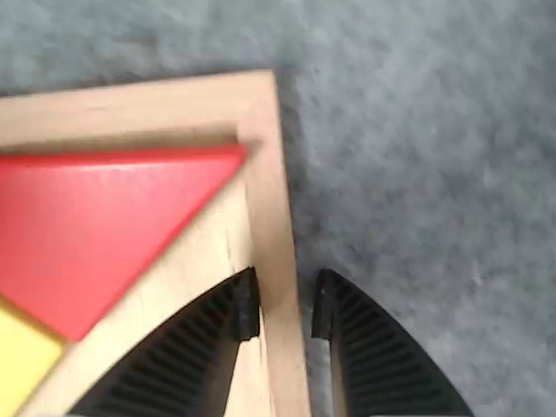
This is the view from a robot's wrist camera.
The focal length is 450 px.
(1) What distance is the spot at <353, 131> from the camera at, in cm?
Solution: Depth: 10.8 cm.
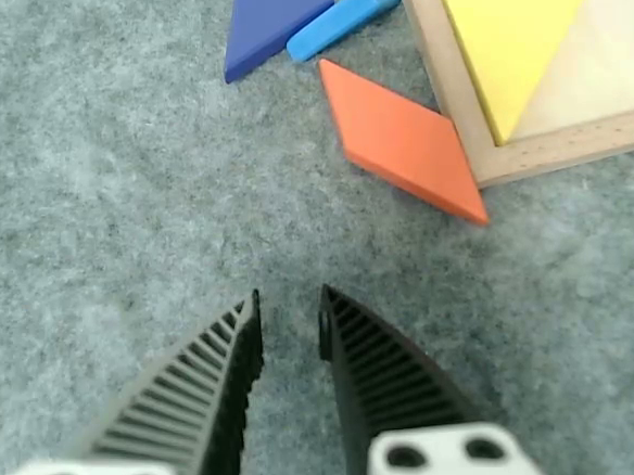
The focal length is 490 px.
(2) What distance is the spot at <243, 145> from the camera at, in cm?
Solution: Depth: 16.7 cm.
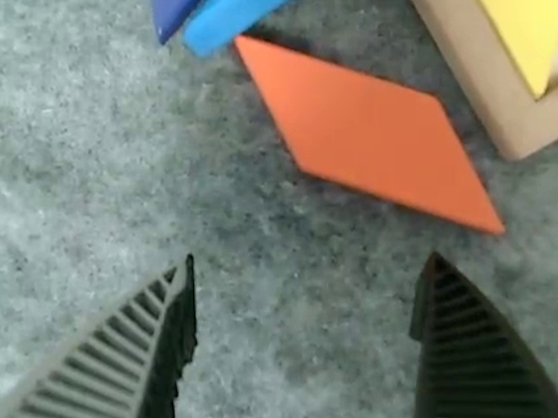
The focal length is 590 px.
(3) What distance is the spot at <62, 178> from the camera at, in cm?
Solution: Depth: 14.5 cm.
